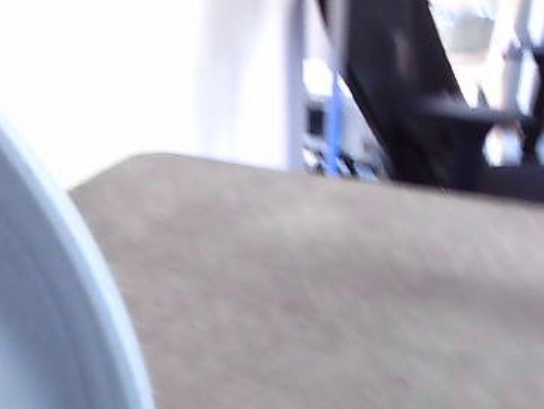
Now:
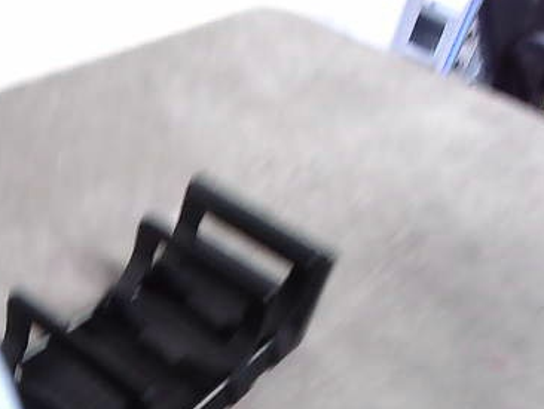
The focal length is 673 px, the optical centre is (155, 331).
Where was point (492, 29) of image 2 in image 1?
[370, 105]
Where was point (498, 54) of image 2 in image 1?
[388, 127]
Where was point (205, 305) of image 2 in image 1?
out of view
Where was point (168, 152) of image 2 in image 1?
hidden
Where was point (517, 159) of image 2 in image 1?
[377, 235]
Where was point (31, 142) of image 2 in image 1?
out of view
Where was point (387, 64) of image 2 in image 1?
[250, 178]
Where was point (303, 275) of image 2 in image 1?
out of view
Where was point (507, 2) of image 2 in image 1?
[381, 81]
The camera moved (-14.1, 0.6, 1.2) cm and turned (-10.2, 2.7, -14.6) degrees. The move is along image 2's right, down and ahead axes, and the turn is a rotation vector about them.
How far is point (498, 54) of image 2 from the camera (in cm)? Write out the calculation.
Same point in image 1: (388, 127)
Lens distortion: small
Without the rotation = (388, 127) rotated by (10.2, -2.7, 14.6) degrees = (428, 60)
Shift in x = 428 − 498 = -70 px
Pixels from centre = 428 − 155 = 273 px
Depth = (focal length × move right − pixels from centre × move ahead) ÷ shift = (673 × (-14.1) − 273 × 1.2) ÷ (-70) = (-9489.3 − 327.6) ÷ (-70) = -9816.9 ÷ (-70) = 140.2 cm
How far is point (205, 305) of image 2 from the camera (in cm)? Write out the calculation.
Same point in image 1: out of view, so can't triangulate
Depth ≈ 45.9 cm
